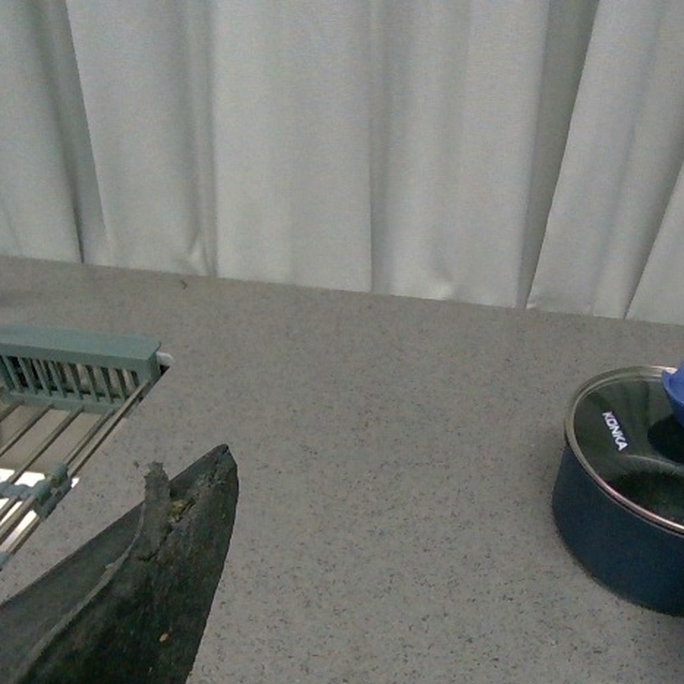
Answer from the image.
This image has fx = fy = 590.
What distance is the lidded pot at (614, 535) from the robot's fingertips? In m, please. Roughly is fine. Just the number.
0.31

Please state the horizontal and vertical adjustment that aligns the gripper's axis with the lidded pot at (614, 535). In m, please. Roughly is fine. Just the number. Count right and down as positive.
(0.11, 0.21)

